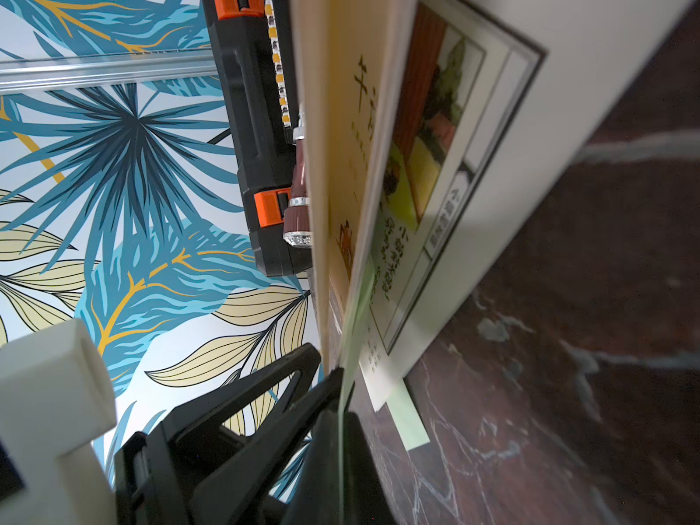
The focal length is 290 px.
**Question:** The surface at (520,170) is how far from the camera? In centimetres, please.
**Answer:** approximately 7.1 centimetres

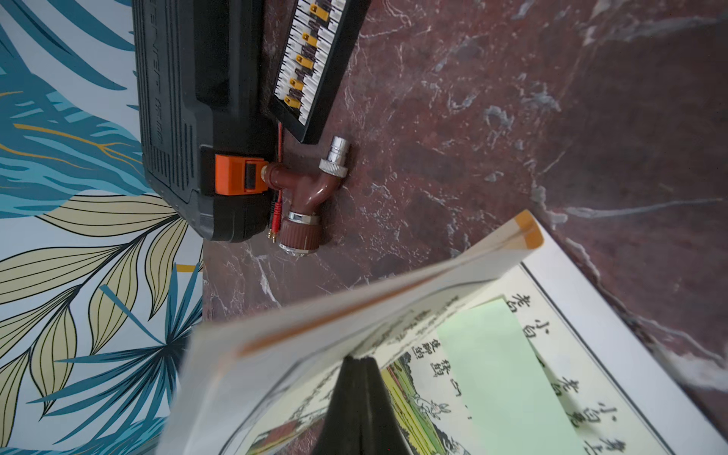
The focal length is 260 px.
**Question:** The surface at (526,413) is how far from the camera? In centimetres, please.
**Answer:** approximately 14.7 centimetres

